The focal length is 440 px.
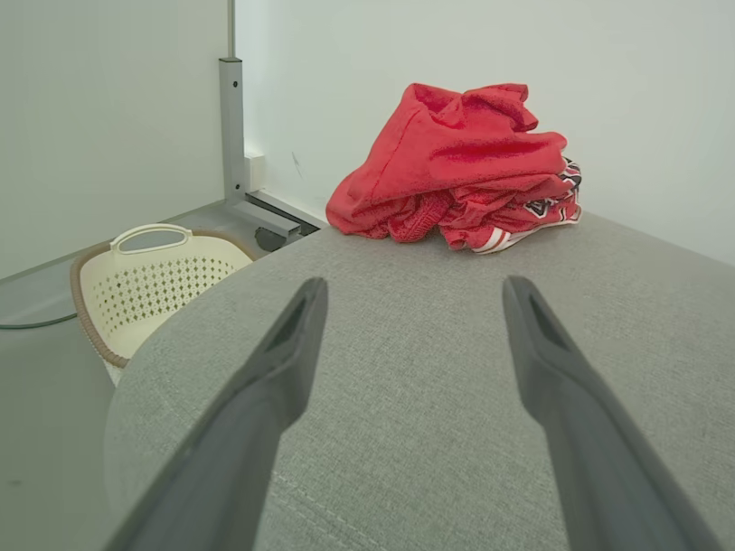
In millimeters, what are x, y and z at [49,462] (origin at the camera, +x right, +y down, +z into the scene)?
(-427, 252, 612)

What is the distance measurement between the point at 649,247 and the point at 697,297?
103 millimetres

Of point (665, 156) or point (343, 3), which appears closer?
point (665, 156)

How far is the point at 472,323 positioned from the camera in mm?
317

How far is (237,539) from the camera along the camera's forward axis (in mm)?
67

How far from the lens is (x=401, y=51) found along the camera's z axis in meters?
0.81

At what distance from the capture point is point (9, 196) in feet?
2.47

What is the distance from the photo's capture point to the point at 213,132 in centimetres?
102.6

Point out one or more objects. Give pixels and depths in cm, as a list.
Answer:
- garment [459, 170]: 35.2 cm
- basket [143, 283]: 82.1 cm

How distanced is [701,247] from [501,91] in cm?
48.5

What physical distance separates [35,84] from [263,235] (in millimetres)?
480

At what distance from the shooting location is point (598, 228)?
1.582 feet

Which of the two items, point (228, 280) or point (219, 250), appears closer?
point (228, 280)

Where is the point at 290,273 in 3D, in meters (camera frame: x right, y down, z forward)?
(-0.064, -0.002, 0.380)

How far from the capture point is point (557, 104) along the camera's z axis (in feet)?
2.25

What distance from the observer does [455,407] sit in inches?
10.33

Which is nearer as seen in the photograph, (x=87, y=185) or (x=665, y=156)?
(x=665, y=156)

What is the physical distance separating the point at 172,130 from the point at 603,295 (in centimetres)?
89.8
